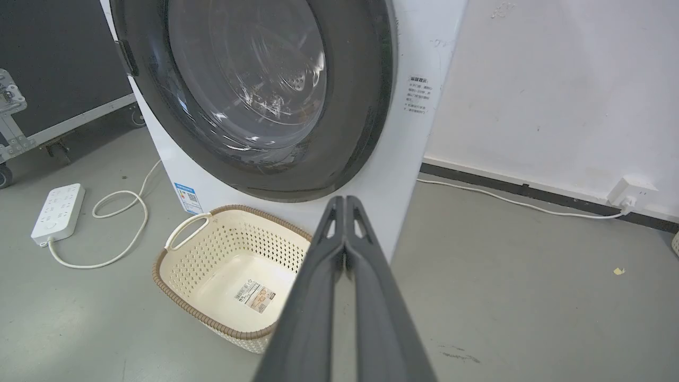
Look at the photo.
**What margin of depth does the surface at (x=505, y=345) have over the surface at (x=148, y=16)? Answer in a sentence.**
The surface at (x=505, y=345) sits 14.3 cm further back.

**Tell me which of the surface at (x=399, y=109) and the surface at (x=432, y=324) sits nearer to the lens. Tell me briefly.**
Looks like the surface at (x=399, y=109).

**Looking at this photo, what's the depth of the surface at (x=597, y=299)? Answer in a sentence.**
The camera is 63.3 cm from the surface at (x=597, y=299).

**Need depth of the surface at (x=261, y=308) from the camera. Answer in a sentence.**
I'd say 58.7 cm.

**How far does the surface at (x=596, y=258) lie from the point of view of this shot? Tell me briefly.**
73.1 cm or so.

